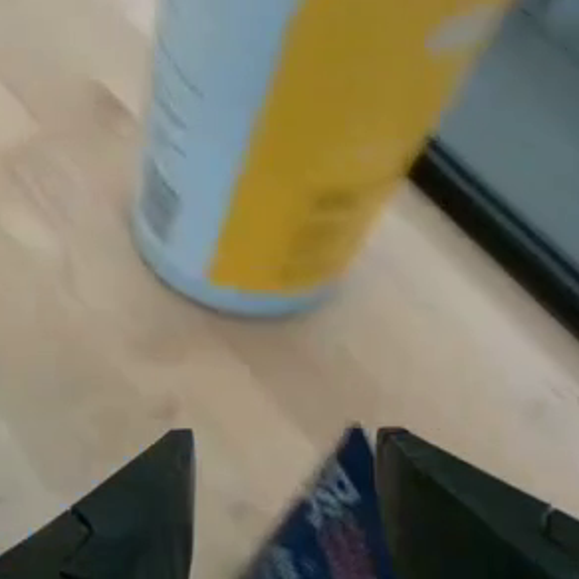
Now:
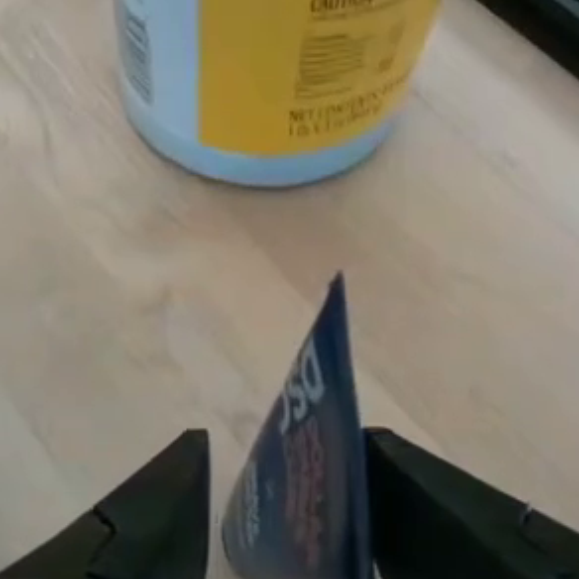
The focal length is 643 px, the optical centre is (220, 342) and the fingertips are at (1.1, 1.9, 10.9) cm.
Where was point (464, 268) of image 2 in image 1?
[401, 392]
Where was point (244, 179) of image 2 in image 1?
[233, 308]
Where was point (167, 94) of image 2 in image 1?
[186, 243]
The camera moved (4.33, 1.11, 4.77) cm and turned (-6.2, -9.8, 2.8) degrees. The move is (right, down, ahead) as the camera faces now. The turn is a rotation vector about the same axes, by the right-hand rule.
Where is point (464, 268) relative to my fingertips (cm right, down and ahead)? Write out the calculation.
Same point in image 1: (401, 392)
Lens distortion: small
With the camera's turn undone = (401, 392) rotated by (6.2, 9.8, -2.8) degrees = (527, 311)
Parallax in x = 527 - 464 = 63 px
Pixels from centre = 527 - 220 = 307 px
Depth = (focal length * move right - pixels from centre * move ahead) / parallax = (643 * 4.33 - 307 * 4.77) / 63 = (2784.19 - 1464.39) / 63 = 1319.8 / 63 = 20.9 cm
Right of the camera = (x - centre x) * depth / focal length = (464 - 220) * 20.9 / 643 = 7.9 cm
Down from the camera = (y - centre y) * depth / focal length = (268 - 342) * 20.9 / 643 = -2.4 cm
Offset = (right, down, depth) - fingertips = (7.9, -2.4, 20.9) - (1.1, 1.9, 10.9) = (6.8, -4.3, 10.0) cm
Between the fingers? no
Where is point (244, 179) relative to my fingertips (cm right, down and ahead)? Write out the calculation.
Same point in image 1: (233, 308)
Lens distortion: small
With the camera's turn undone = (233, 308) rotated by (6.2, 9.8, -2.8) degrees = (342, 233)
Parallax in x = 342 - 244 = 98 px
Pixels from centre = 342 - 220 = 122 px
Depth = (focal length * move right - pixels from centre * move ahead) / parallax = (643 * 4.33 - 122 * 4.77) / 98 = (2784.19 - 581.94) / 98 = 2202.25 / 98 = 22.5 cm
Right of the camera = (x - centre x) * depth / focal length = (244 - 220) * 22.5 / 643 = 0.8 cm
Down from the camera = (y - centre y) * depth / focal length = (179 - 342) * 22.5 / 643 = -5.7 cm
Offset = (right, down, depth) - fingertips = (0.8, -5.7, 22.5) - (1.1, 1.9, 10.9) = (-0.3, -7.6, 11.6) cm
Between the fingers? no
